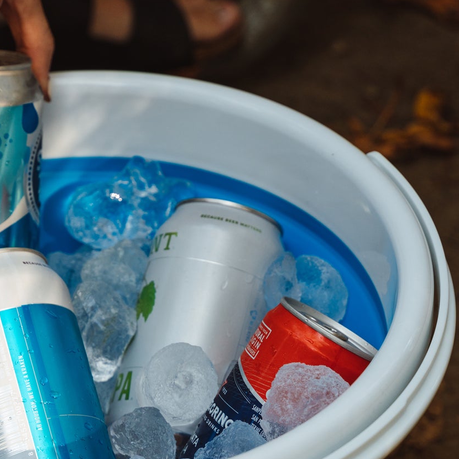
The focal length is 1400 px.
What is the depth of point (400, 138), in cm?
103.7
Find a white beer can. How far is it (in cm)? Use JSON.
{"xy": [17, 369], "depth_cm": 56.6}
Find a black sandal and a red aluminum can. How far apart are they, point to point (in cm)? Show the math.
Black sandal: pixel (145, 36), depth: about 99.7 cm
Red aluminum can: pixel (274, 354), depth: about 58.3 cm
Difference across the image: about 20.9 cm
Depth difference = 99.7 - 58.3 = 41.4 cm
Total distance = sqrt(difference across the image^2 + depth difference^2) = sqrt(20.9^2 + 41.4^2) = 46.4 cm
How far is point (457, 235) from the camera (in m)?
0.948
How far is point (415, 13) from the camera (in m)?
1.194
